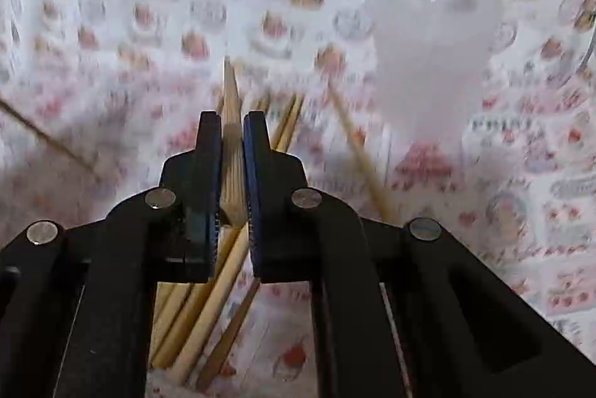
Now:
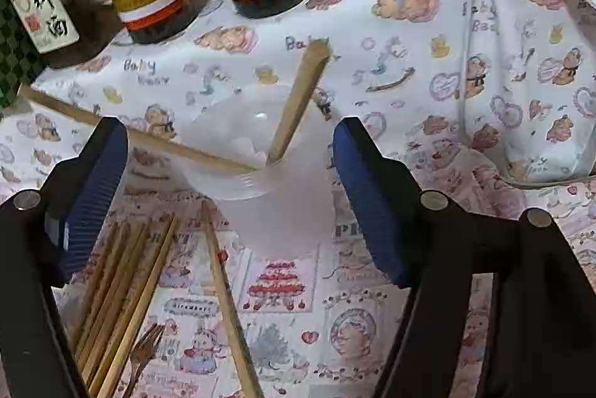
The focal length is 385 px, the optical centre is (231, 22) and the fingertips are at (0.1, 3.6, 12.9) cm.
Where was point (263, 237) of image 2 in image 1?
[410, 115]
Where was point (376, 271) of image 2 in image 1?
[517, 161]
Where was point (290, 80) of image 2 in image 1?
out of view
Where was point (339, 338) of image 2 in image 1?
[494, 219]
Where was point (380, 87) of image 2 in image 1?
out of view
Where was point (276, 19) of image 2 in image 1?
out of view
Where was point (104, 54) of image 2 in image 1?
out of view
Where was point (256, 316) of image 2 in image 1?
[407, 196]
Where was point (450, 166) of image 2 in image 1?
[562, 90]
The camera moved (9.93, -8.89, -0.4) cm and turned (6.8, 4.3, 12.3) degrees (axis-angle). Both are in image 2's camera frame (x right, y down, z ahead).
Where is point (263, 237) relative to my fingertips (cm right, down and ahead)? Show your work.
In image 1: (410, 115)
Lens distortion: too large to triangulate
Depth by eye ≈ 23.2 cm
Right of the camera ≈ 2.2 cm
Down from the camera ≈ 14.5 cm
Offset = (right, down, depth) - fingertips = (2.2, 14.5, 23.2) - (0.1, 3.6, 12.9) = (2.1, 10.9, 10.3) cm
Between the fingers? no
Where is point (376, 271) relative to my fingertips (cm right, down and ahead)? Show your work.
In image 1: (517, 161)
Lens distortion: too large to triangulate
Depth by eye ≈ 20.2 cm
Right of the camera ≈ 9.6 cm
Down from the camera ≈ 16.3 cm
Offset = (right, down, depth) - fingertips = (9.6, 16.3, 20.2) - (0.1, 3.6, 12.9) = (9.5, 12.7, 7.3) cm
Between the fingers? no
